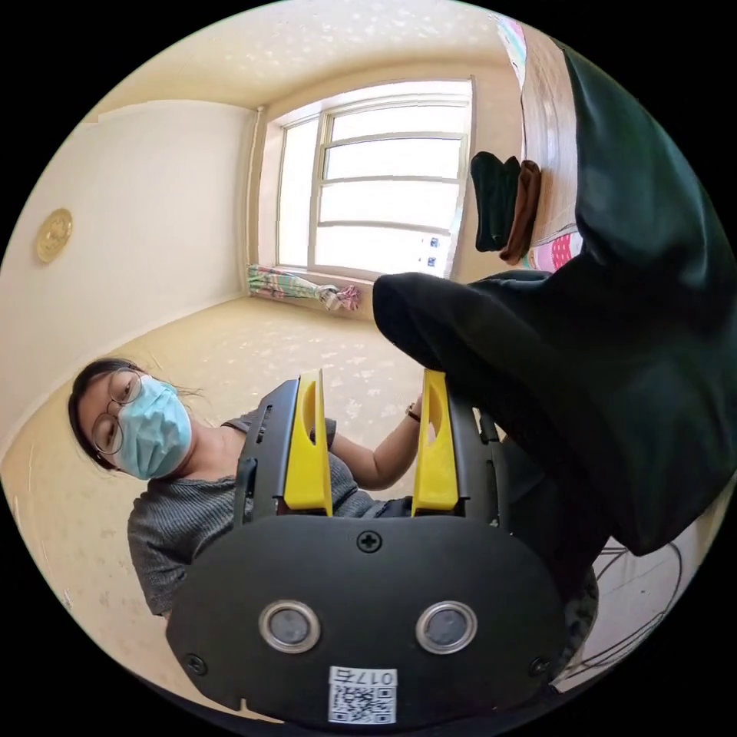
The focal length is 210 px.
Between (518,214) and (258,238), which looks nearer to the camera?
(518,214)

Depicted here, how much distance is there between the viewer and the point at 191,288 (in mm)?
1509

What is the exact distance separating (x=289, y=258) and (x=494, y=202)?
6.793 feet

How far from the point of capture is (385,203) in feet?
4.082

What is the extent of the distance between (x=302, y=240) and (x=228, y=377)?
5.003 ft

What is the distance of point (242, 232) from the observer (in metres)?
1.654

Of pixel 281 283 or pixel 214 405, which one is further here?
pixel 281 283

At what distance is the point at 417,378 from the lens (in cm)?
108.5

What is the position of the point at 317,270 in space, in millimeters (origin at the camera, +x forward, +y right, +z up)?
(1792, -474, 963)

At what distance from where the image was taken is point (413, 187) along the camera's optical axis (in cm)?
109.3

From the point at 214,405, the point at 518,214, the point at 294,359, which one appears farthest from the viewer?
the point at 294,359

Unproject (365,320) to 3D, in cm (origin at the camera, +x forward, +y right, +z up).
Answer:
(160.5, -3.4, 42.7)

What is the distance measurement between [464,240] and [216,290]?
2.209 metres

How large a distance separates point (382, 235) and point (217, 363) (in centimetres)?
138.1

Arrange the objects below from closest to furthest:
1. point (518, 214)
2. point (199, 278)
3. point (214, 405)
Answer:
1. point (518, 214)
2. point (214, 405)
3. point (199, 278)

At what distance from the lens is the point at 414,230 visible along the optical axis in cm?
123.5

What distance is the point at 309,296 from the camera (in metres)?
1.654

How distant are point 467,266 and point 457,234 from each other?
198mm

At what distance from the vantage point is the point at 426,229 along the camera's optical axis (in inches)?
46.74

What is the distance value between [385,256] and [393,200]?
42.1cm

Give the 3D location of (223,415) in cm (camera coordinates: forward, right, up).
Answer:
(76.4, -60.3, -16.1)

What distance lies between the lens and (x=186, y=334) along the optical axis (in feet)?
4.127
